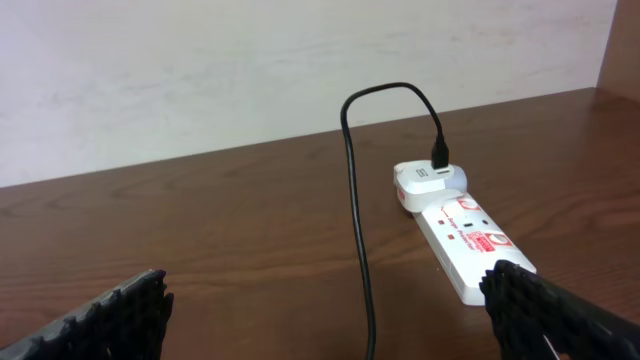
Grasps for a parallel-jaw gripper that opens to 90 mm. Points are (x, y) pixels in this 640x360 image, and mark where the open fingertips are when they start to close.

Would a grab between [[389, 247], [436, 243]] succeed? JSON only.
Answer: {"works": false, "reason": "misses"}

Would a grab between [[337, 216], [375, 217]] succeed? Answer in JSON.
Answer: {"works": true}

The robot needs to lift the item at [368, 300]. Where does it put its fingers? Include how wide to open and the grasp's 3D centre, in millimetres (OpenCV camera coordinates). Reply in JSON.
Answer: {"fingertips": [[344, 237], [372, 233]], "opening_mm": 27, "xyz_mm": [38, 53, 302]}

